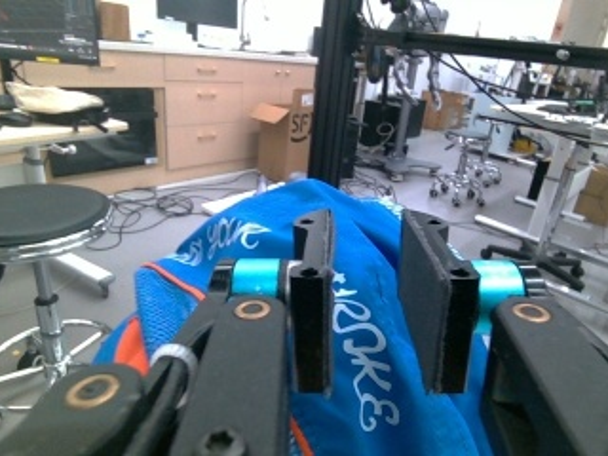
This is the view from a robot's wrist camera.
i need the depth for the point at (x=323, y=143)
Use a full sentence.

From the viewpoint of this photo, the point at (x=323, y=143) is 4.2 ft away.

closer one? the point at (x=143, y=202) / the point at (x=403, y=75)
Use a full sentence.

Between the point at (x=143, y=202) and the point at (x=403, y=75), the one that comes first in depth is the point at (x=143, y=202).

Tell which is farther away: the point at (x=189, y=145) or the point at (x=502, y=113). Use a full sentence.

When the point at (x=189, y=145) and the point at (x=502, y=113) are compared by camera distance, the farther is the point at (x=189, y=145).

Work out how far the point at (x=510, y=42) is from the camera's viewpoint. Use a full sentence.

The picture puts the point at (x=510, y=42) at a depth of 2.7 ft.

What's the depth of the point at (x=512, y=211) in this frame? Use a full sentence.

The estimated depth of the point at (x=512, y=211) from the camera is 9.3 ft.

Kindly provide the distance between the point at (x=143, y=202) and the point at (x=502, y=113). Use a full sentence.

The distance separating the point at (x=143, y=202) and the point at (x=502, y=113) is roughly 6.5 ft.

